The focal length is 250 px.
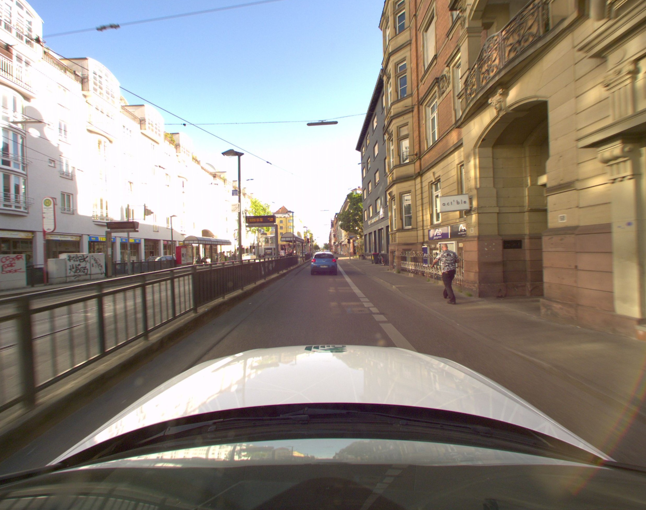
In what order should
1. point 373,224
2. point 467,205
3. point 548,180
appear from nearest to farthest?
point 548,180 < point 467,205 < point 373,224

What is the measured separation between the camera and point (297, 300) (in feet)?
26.3

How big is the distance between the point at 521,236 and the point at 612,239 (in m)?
4.09

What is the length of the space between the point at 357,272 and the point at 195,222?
32.0 metres

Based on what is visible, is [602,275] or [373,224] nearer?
[602,275]

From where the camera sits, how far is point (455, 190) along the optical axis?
34.7 ft

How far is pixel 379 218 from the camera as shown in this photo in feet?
79.5

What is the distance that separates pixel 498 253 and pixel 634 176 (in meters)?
4.08

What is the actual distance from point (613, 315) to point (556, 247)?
1.45 m

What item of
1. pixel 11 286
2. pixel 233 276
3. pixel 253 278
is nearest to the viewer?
pixel 233 276

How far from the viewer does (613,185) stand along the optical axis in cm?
395

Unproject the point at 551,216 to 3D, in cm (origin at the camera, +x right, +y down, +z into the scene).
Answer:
(468, -79, 517)

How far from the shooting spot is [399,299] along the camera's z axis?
27.0 feet

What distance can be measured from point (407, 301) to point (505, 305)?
253 centimetres

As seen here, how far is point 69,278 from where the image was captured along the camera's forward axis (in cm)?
1215

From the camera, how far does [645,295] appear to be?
12.3 ft

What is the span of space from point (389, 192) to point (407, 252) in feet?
13.4

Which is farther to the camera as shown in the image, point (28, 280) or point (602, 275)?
point (28, 280)

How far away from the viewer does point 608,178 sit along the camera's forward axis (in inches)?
158

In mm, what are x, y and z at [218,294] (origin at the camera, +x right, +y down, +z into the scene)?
(-2562, 938, 6146)

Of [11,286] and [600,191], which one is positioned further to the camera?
[11,286]

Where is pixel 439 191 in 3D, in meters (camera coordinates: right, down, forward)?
(5.70, -3.08, 12.31)

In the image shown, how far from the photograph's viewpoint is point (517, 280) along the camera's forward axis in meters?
7.77
